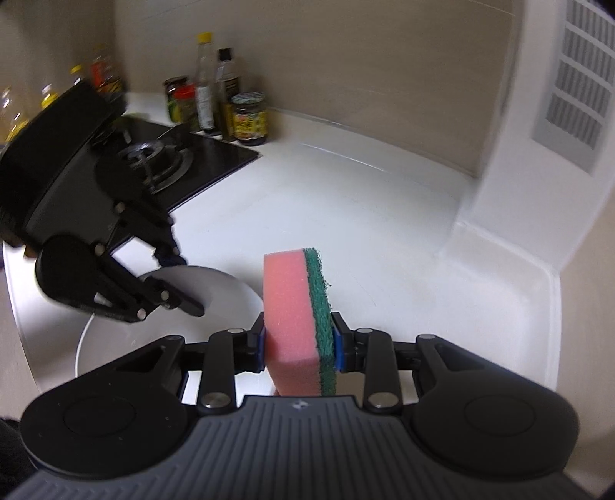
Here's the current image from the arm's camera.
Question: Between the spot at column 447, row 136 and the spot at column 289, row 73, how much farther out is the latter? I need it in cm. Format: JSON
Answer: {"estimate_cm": 9.9}

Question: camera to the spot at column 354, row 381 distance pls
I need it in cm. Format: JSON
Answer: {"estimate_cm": 21.1}

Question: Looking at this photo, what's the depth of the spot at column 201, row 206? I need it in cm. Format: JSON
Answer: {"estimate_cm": 40.8}

